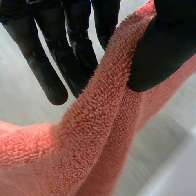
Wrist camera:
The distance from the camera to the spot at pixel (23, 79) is 64 centimeters.
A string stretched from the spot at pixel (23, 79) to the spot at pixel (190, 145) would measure 74 centimeters.
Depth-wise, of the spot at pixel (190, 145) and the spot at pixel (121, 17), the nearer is the spot at pixel (190, 145).
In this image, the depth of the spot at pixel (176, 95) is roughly 73 centimeters.
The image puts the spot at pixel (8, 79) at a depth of 64 centimeters.
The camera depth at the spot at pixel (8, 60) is 65 centimeters.
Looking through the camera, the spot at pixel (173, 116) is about 70 centimeters away.
